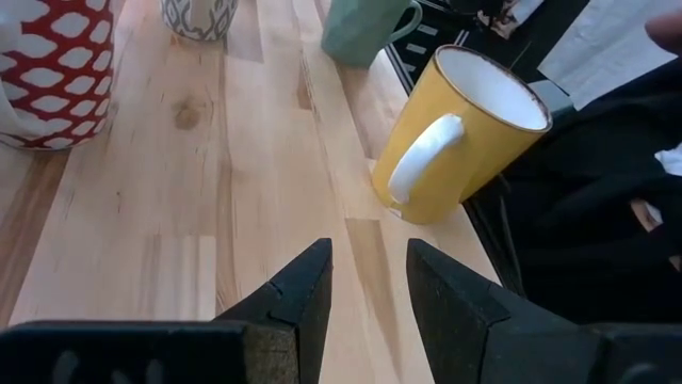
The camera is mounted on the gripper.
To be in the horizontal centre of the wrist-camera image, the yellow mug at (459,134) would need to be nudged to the left.
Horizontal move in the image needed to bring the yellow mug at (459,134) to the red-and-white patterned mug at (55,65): left.
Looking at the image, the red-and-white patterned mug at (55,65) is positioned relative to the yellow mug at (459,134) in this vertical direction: up.
